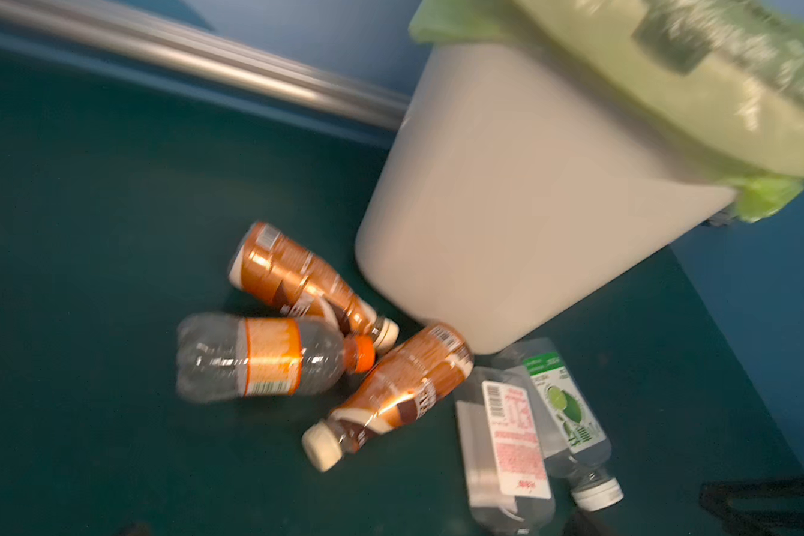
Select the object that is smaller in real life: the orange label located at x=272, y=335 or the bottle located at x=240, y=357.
orange label
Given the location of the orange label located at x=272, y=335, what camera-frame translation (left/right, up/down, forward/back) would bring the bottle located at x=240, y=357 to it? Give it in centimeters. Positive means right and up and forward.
+2.0, +1.4, +1.4
